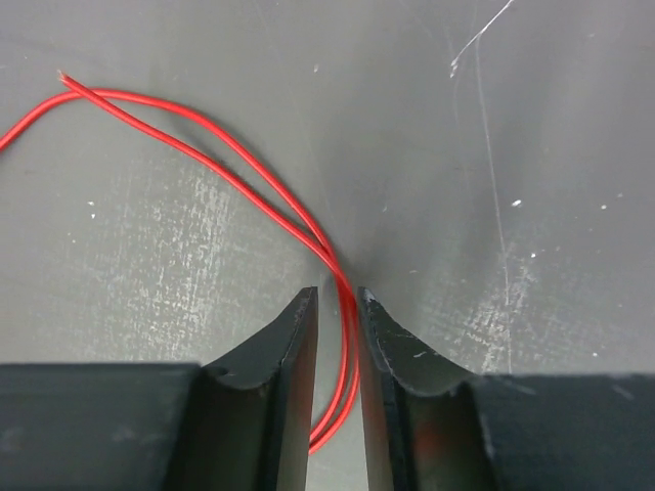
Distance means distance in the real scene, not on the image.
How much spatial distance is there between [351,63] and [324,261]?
2.91 inches

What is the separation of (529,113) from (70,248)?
0.192 meters

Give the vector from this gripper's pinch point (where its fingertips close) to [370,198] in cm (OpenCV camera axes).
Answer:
(1.4, -3.7, 0.3)

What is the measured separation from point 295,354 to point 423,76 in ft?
0.359

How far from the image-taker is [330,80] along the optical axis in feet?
0.481

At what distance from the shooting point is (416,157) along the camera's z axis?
147 millimetres

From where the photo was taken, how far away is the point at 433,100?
0.471 feet

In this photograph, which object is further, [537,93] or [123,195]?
[123,195]

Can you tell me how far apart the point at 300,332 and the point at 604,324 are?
122mm

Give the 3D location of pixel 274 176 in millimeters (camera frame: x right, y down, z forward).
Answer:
(-23, -27, 155)

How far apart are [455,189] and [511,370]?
0.075 m

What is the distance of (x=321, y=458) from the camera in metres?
0.174

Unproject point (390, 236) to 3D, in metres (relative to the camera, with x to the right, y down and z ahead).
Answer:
(0.022, -0.004, 0.154)

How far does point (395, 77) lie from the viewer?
0.144 m

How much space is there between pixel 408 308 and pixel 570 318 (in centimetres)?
6.1

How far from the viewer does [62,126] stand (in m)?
0.162

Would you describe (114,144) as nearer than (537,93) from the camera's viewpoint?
No

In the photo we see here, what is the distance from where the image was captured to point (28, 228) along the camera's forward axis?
6.80 inches

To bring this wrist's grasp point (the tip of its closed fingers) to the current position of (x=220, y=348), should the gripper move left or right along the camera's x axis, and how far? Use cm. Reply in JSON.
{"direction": "left", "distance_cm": 4.9}

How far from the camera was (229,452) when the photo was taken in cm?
4.4

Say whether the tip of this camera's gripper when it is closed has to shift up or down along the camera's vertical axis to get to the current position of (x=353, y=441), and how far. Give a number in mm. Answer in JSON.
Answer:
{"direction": "down", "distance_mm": 65}

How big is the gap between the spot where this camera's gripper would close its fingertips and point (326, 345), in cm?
2.7

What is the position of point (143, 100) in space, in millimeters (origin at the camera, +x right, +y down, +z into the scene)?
(-74, -57, 155)

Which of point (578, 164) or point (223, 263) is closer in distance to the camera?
point (578, 164)

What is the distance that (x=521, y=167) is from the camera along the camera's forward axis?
0.143 m
